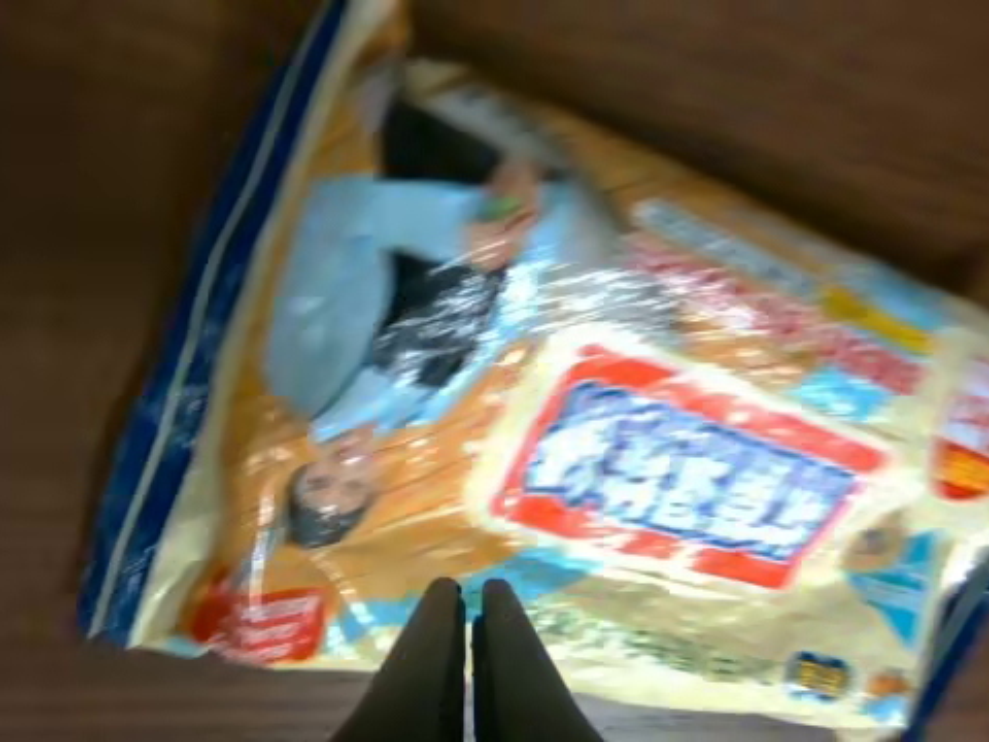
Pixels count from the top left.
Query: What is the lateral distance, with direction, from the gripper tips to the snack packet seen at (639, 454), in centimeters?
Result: About 3.5 cm to the right, I think.
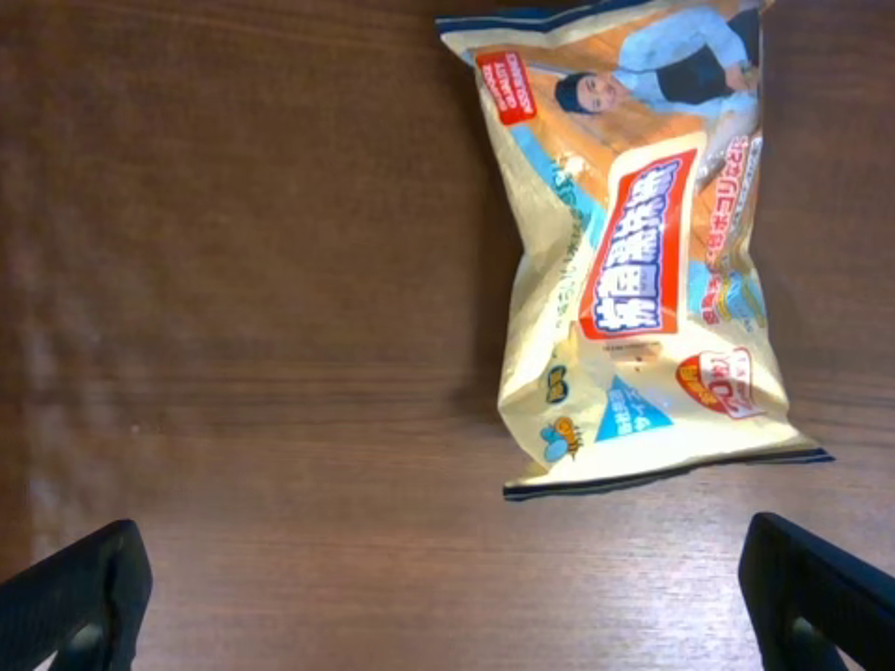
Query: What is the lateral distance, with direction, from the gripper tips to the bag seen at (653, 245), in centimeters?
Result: About 8.4 cm to the right, I think.
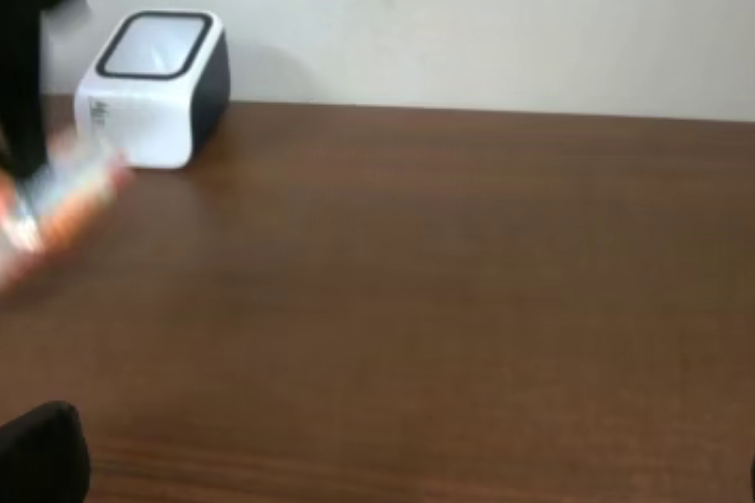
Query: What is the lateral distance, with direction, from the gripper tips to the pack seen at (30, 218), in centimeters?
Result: About 16.3 cm to the left, I think.
